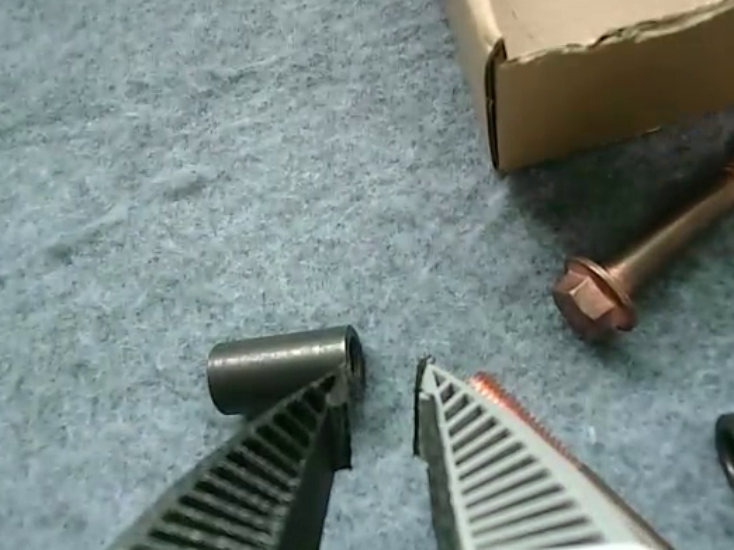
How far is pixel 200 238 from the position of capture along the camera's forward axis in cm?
17.7

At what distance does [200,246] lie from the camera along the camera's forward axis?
0.176 metres

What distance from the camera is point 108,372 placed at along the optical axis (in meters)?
0.173

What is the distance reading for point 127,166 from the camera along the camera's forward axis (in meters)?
0.190

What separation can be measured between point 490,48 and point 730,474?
0.099 metres

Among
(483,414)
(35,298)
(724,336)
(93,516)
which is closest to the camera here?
(483,414)

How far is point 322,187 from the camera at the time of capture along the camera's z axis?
17.2cm

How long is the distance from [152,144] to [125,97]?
0.065ft

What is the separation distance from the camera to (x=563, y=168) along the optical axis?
0.158 meters

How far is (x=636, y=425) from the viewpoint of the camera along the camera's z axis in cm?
13.8

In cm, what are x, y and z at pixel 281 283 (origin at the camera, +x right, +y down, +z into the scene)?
(-2.2, 0.2, 16.8)

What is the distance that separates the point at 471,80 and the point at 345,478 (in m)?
0.100

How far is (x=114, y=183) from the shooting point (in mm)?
189

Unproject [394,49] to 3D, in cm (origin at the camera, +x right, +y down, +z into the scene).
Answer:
(0.8, -6.3, 17.9)

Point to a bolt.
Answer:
(520, 415)

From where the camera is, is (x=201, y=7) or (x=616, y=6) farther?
(x=201, y=7)

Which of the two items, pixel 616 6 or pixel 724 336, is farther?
pixel 616 6

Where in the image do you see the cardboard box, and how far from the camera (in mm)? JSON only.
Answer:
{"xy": [640, 68], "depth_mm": 122}

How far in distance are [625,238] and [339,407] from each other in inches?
3.17
